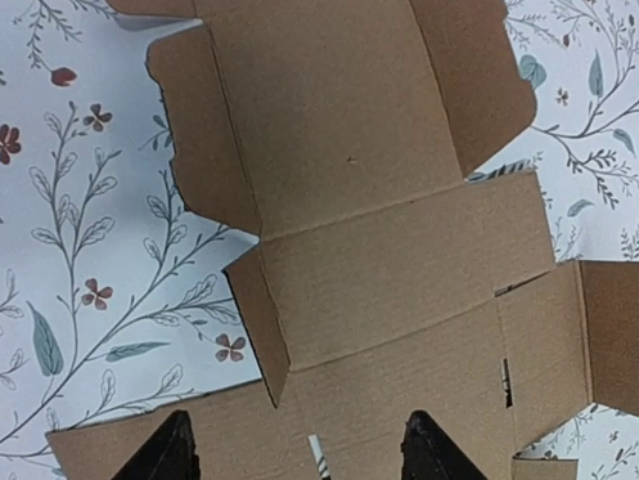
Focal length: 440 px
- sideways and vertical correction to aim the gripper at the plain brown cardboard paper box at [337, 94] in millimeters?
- 17 mm to the right, 53 mm up
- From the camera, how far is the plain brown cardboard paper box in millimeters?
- 190 mm
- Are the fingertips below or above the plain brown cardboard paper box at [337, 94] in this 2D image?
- below
